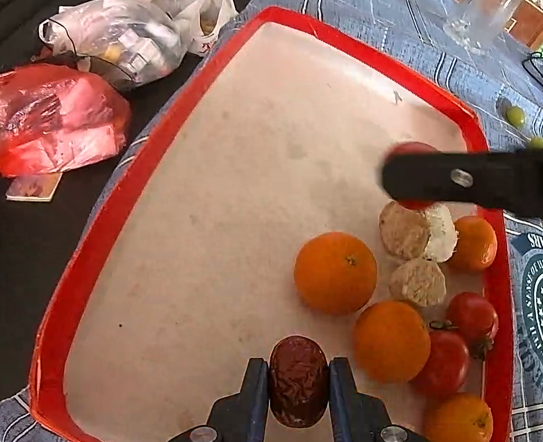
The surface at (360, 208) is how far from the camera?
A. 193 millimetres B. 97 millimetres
A. 193 millimetres
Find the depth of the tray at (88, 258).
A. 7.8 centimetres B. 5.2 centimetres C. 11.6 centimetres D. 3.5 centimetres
C. 11.6 centimetres
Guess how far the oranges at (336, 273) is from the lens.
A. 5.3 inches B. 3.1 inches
A. 5.3 inches
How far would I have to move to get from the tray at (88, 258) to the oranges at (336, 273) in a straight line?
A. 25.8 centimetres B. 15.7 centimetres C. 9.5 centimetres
C. 9.5 centimetres
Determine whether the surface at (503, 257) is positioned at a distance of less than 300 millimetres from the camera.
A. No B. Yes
B. Yes
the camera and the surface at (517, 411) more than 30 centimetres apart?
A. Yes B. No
B. No
